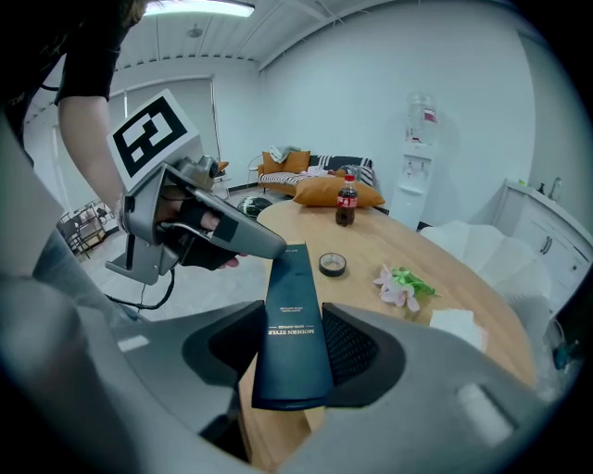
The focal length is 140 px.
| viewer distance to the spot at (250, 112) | 229 cm |
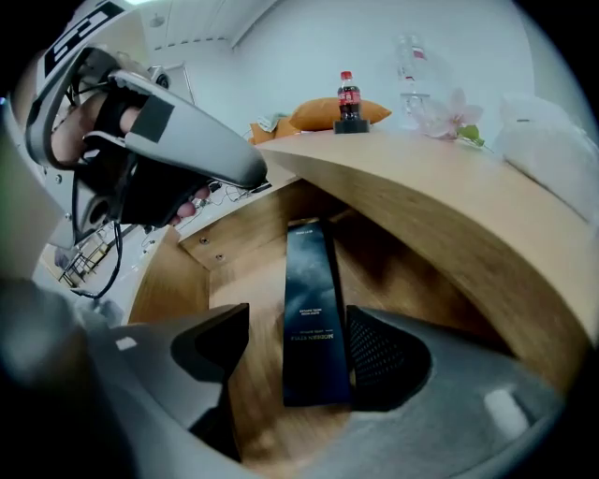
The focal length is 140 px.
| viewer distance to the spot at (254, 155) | 7 cm |
